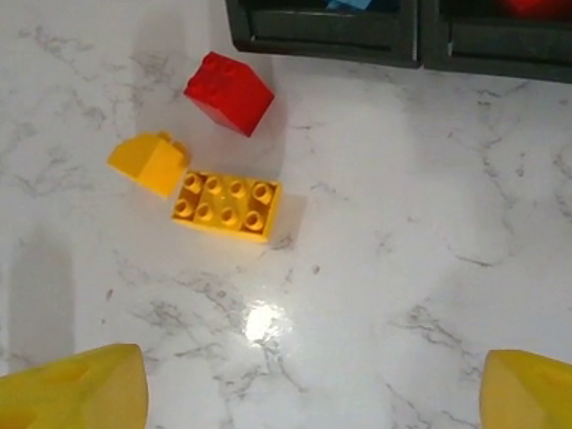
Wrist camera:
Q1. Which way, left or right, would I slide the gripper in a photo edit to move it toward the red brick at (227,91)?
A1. left

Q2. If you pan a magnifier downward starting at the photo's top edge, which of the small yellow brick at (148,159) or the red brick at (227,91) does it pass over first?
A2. the red brick

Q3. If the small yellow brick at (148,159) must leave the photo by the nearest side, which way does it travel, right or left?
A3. left

